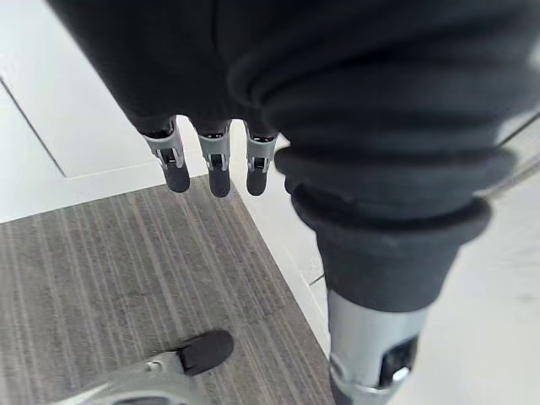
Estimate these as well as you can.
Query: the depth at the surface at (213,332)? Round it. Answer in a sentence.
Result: Its depth is about 51 centimetres.
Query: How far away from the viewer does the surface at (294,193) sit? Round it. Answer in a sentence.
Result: I'd say 8 centimetres.
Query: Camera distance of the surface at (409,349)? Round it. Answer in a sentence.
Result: The camera is 8 centimetres from the surface at (409,349).
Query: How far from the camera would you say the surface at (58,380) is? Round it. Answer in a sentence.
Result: Its depth is about 42 centimetres.
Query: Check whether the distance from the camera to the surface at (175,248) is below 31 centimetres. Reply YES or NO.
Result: NO
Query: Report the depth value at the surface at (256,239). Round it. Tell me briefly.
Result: About 64 centimetres from the camera.
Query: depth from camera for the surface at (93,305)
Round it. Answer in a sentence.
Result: The camera is 49 centimetres from the surface at (93,305).
